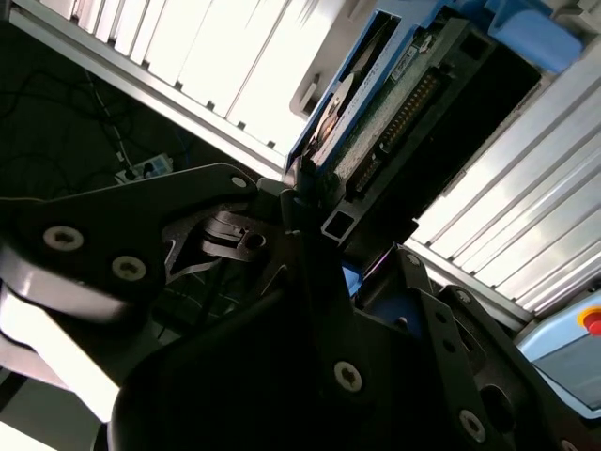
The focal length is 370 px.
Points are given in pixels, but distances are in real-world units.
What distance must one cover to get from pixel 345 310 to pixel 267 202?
5.0cm

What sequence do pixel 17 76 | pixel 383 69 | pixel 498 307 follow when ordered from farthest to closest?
pixel 17 76
pixel 498 307
pixel 383 69

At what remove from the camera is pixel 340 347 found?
0.073 m

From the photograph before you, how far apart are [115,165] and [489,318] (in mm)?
1449

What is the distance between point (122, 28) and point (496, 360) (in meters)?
0.432

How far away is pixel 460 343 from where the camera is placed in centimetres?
9.2

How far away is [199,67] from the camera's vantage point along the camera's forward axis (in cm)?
39.1

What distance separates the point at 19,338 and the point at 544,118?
46.2 centimetres

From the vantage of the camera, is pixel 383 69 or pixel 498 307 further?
pixel 498 307

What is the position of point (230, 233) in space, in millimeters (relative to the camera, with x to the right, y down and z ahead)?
(-20, 3, 110)

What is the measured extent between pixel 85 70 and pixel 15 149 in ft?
1.437

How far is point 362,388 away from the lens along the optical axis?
67 mm

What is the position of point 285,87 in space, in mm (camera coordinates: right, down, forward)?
(-15, -144, 394)

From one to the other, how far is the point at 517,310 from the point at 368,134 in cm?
51.6

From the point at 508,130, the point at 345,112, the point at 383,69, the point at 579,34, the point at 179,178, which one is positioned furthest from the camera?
the point at 508,130

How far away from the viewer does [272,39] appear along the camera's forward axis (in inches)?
14.59

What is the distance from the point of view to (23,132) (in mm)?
1303

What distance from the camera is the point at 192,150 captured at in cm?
129.8

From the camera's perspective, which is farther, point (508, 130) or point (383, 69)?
point (508, 130)

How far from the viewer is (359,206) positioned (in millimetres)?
118

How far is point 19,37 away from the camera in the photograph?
114.5cm

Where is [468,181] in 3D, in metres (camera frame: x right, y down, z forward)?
(0.197, -0.049, 0.431)
